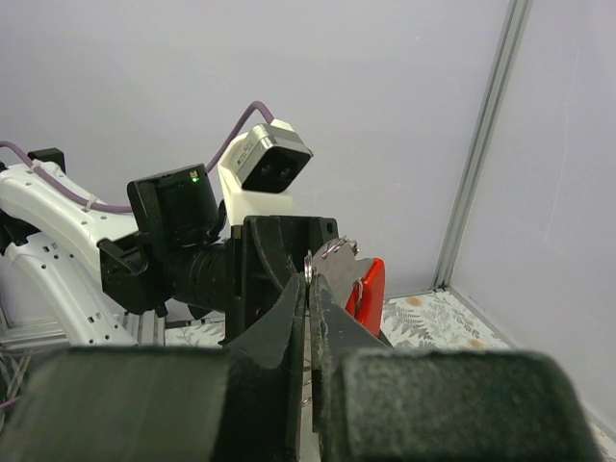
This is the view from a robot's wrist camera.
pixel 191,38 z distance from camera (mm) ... 619
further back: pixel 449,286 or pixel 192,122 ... pixel 449,286
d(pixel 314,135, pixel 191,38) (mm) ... 278
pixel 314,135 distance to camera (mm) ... 760
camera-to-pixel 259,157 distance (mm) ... 242
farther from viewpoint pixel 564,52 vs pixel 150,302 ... pixel 564,52
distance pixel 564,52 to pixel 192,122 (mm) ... 698
